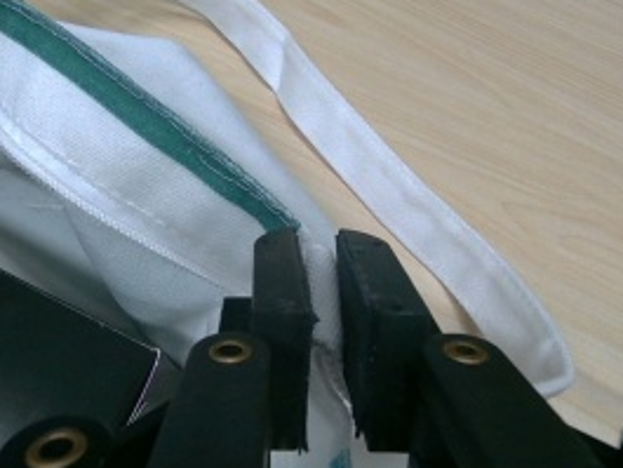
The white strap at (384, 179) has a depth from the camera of 22.1 cm.
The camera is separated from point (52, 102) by 10.5 cm.
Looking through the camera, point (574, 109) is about 25.2 cm away.
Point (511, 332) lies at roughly 19.9 cm from the camera.
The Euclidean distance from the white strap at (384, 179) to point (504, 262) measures 5.8 cm.
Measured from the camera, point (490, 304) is 20.1 cm away.
